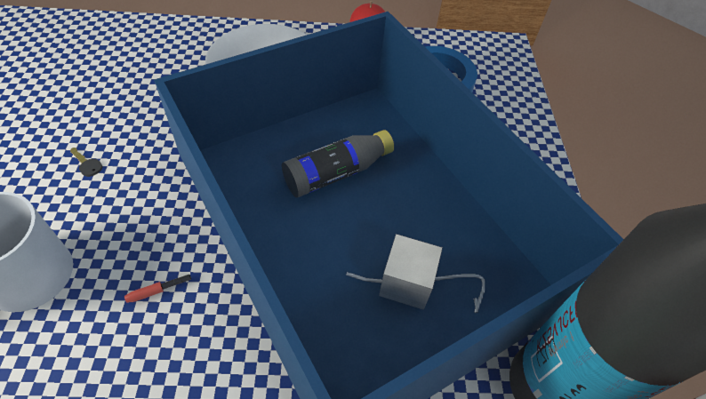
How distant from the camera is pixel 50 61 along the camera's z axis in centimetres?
71.4

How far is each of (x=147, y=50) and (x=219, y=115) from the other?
0.240 metres

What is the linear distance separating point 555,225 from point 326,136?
30.6 centimetres

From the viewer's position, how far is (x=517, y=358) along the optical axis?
469 mm

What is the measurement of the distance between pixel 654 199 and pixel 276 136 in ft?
5.148

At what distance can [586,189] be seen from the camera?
1716mm

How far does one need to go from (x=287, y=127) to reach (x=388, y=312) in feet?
0.948

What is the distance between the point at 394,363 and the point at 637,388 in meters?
0.211

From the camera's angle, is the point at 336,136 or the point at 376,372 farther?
the point at 336,136

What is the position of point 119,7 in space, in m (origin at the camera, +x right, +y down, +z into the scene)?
(-1.050, -0.864, 2.204)

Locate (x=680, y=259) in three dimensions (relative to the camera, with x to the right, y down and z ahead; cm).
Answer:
(17.8, 3.3, 26.5)

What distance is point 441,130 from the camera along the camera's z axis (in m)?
0.609

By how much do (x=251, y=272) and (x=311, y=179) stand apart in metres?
0.182

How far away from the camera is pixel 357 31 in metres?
0.614

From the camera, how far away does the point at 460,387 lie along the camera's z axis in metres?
0.468

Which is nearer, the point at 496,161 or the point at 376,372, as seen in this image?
the point at 376,372

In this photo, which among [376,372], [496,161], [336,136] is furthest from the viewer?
[336,136]

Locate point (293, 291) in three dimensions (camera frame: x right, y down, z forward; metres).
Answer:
(-0.062, 0.096, 0.515)

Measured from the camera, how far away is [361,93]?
70.5cm

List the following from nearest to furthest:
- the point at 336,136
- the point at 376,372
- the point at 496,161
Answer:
the point at 376,372 < the point at 496,161 < the point at 336,136

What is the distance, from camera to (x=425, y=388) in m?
0.406

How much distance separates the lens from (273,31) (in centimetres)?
75.9
